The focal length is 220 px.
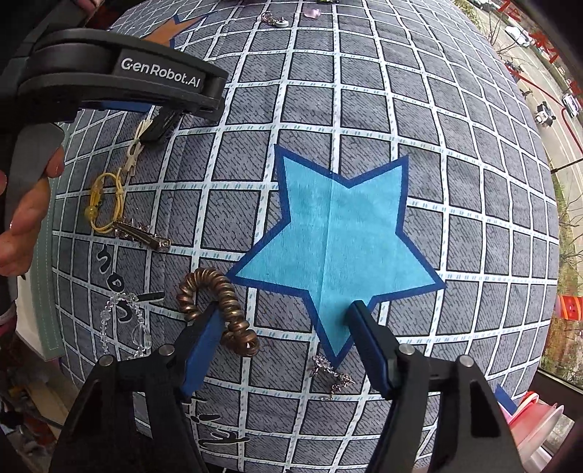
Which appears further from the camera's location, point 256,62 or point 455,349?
point 256,62

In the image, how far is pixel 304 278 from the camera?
12.3 cm

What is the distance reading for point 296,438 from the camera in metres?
0.12

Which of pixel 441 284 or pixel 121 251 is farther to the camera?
pixel 121 251

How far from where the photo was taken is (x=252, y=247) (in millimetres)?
126

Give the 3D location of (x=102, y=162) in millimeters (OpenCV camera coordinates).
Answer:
(-168, -79, 144)

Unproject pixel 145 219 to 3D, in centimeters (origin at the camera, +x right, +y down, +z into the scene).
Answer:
(-9.8, -2.0, 13.5)

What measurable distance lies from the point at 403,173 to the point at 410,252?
0.05m

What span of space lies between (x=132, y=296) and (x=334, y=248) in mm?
144

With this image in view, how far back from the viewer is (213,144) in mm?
132

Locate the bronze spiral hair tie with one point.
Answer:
(222, 302)

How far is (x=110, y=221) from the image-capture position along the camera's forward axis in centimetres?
13.9

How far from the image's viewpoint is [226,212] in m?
0.13

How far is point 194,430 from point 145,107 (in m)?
0.27

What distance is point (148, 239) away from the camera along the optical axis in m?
0.13

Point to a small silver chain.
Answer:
[333, 374]

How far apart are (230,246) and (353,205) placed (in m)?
0.07

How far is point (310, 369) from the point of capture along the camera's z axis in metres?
0.12
